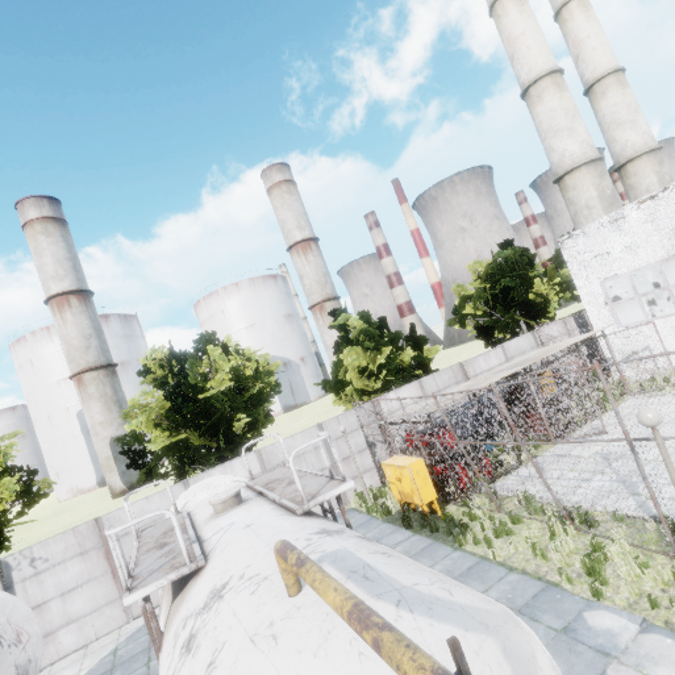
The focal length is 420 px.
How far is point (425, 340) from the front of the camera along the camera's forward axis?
2440 cm

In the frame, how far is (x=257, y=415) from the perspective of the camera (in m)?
20.9

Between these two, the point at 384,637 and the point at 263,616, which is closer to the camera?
the point at 384,637

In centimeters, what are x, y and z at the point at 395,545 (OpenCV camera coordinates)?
(178, 642, 1291)

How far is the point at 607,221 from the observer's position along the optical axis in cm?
1963

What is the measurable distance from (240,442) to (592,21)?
36777mm

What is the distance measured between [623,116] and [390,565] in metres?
36.5

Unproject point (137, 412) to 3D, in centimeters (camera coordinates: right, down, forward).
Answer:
(-893, 338, 1890)

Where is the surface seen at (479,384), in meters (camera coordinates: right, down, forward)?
(5.51, 1.86, 16.25)

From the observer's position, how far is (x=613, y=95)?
96.2 feet

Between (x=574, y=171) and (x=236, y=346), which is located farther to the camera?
(x=574, y=171)

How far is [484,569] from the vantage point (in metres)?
9.99

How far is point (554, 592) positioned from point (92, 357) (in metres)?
60.6

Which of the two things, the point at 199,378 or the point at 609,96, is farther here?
the point at 609,96

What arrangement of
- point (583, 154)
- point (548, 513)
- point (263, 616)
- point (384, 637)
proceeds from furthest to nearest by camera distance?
point (583, 154), point (548, 513), point (263, 616), point (384, 637)

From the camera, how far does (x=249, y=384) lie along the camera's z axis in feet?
71.3

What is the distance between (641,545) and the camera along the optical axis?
28.2ft

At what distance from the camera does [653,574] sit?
7.52m

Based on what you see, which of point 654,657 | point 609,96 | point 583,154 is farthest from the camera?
point 609,96

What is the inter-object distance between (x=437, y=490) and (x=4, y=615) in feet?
41.6

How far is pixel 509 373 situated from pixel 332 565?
13.9 metres

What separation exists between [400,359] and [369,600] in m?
19.9

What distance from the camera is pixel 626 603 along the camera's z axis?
7.42 metres
